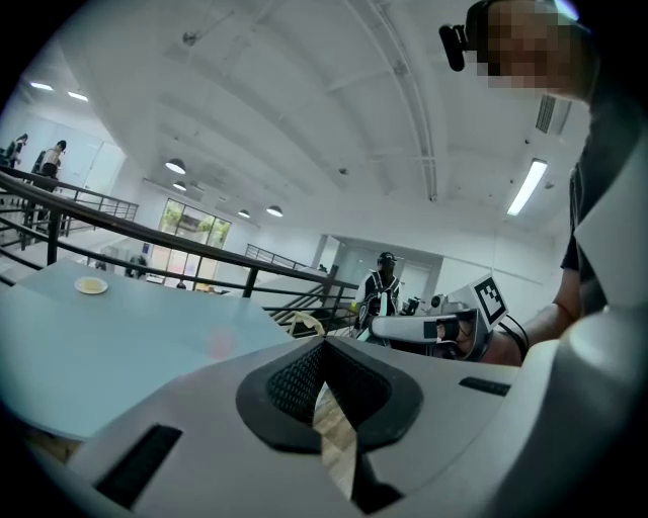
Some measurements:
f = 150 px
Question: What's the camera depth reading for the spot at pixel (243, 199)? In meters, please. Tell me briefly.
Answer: Roughly 6.44 meters.

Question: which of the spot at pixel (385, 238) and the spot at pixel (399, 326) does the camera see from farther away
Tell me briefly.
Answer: My answer is the spot at pixel (385, 238).

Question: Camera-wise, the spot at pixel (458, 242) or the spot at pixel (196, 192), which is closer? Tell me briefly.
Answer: The closer one is the spot at pixel (458, 242).

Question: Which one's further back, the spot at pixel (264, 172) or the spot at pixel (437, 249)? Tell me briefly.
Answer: The spot at pixel (264, 172) is farther.

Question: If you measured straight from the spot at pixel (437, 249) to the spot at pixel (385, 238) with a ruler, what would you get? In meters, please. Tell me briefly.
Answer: Around 1.27 meters.

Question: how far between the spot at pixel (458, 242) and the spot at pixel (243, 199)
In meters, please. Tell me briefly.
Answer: 7.99 meters

